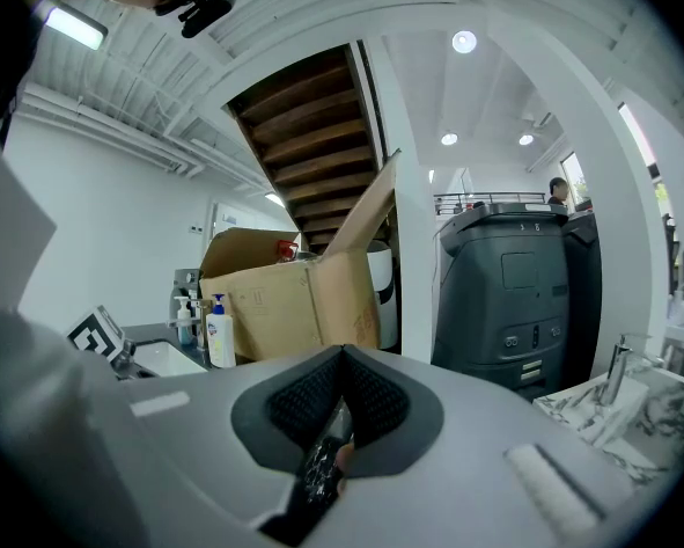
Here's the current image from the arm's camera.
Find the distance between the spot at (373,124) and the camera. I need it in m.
~1.289 m
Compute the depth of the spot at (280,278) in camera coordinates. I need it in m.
~0.371 m
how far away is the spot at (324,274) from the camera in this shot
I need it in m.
~0.375 m
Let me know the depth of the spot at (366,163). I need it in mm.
~1570 mm
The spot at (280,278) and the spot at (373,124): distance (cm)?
~171.9 cm
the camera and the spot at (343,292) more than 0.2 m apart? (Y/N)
Y
